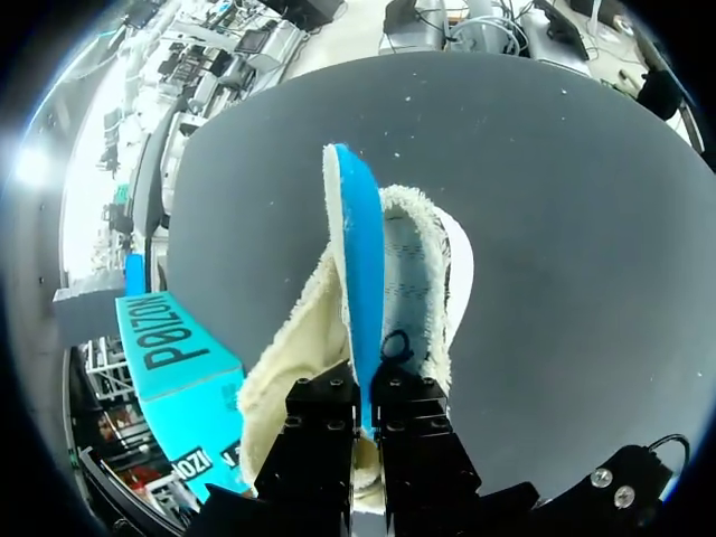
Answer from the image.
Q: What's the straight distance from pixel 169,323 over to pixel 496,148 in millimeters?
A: 489
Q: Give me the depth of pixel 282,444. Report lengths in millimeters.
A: 56
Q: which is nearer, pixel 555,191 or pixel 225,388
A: pixel 555,191
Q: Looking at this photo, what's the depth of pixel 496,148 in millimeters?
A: 120
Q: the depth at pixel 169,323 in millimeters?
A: 298
